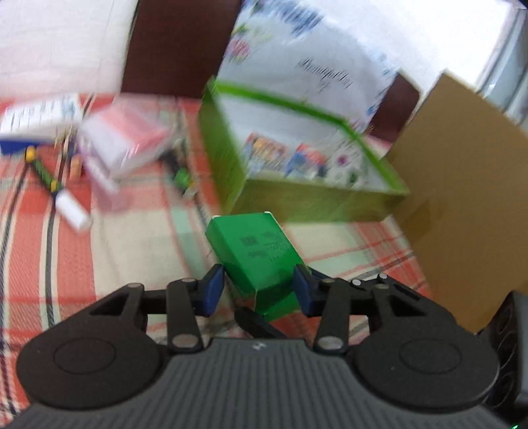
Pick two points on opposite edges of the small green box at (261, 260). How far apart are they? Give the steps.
Real span ≈ 4.6 cm
Opposite edges: (229, 278), (291, 244)
Span in the image = sqrt((291 - 229)^2 + (278 - 244)^2) = 71 px
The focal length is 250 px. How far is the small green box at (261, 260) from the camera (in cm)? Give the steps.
Distance from the camera = focal length * real span / span in the image = 250 * 4.6 / 71 = 16.2 cm
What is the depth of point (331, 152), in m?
0.353
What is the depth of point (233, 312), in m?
0.176
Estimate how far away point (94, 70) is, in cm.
29.9
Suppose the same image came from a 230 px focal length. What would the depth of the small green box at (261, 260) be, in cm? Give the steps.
Distance from the camera = focal length * real span / span in the image = 230 * 4.6 / 71 = 14.9 cm
